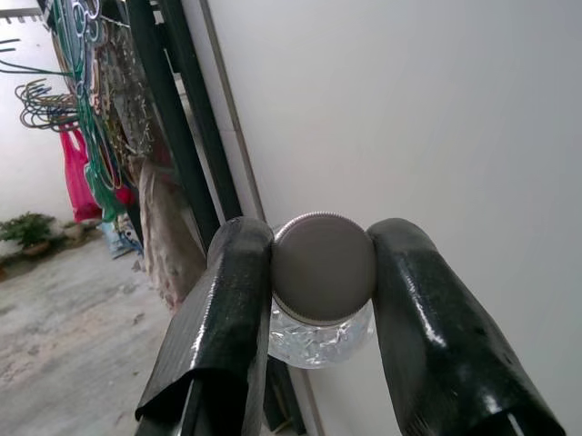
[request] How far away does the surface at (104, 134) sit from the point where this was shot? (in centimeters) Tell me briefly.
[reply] 86.0cm from the camera.
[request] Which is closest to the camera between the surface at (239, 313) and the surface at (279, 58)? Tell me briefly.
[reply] The surface at (239, 313) is closer to the camera.
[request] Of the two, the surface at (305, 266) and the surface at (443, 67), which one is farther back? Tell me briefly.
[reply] The surface at (443, 67) is farther.
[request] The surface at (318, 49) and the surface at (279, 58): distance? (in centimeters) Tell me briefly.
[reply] Around 9.6cm, point to point.
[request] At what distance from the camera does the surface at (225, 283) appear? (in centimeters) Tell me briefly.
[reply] Roughly 6.8cm from the viewpoint.
